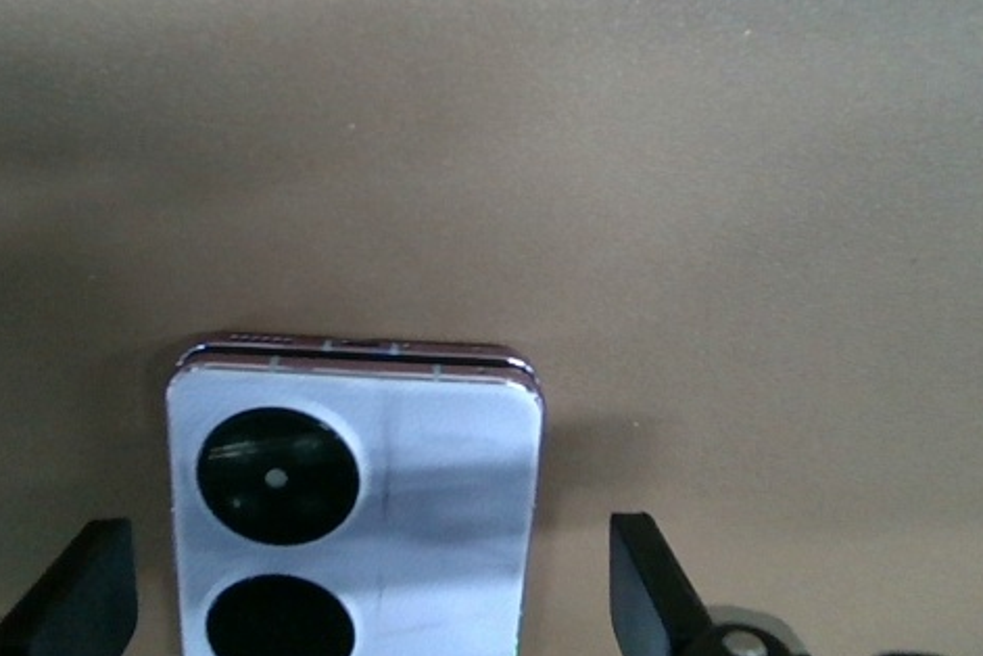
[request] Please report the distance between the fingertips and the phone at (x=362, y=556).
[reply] The phone at (x=362, y=556) is 0.6 cm away.
